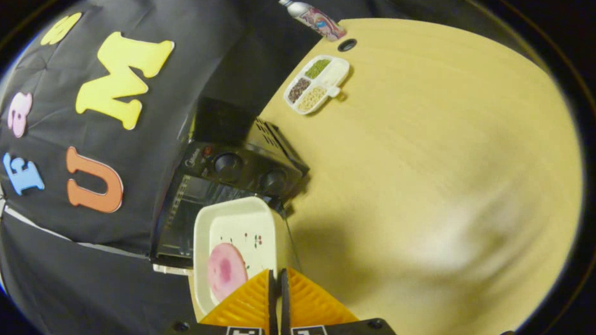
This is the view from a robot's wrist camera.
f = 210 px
estimated 3D distance, the point at (389, 323) to the point at (181, 311):
0.845 m
line length the point at (342, 153) to the point at (146, 84):
0.619 m
distant one of the point at (258, 323), the point at (146, 84):
the point at (146, 84)
dist the point at (258, 323) to the point at (293, 325):
0.017 m
depth to the point at (342, 153):
0.304 m
depth to the point at (389, 323):
0.145 m
the point at (293, 325) depth from viewpoint:
0.065 m
the point at (164, 298) depth:
0.527 m
